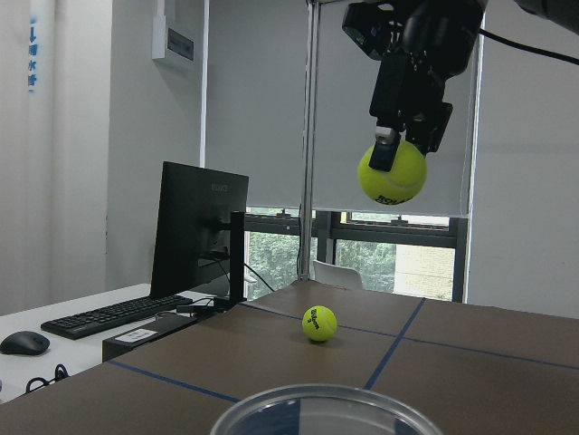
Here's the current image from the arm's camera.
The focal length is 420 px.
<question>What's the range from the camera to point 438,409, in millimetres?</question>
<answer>580</answer>
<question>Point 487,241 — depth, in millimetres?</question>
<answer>2271</answer>
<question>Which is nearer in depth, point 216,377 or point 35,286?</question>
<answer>point 216,377</answer>
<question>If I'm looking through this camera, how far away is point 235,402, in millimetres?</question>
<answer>573</answer>
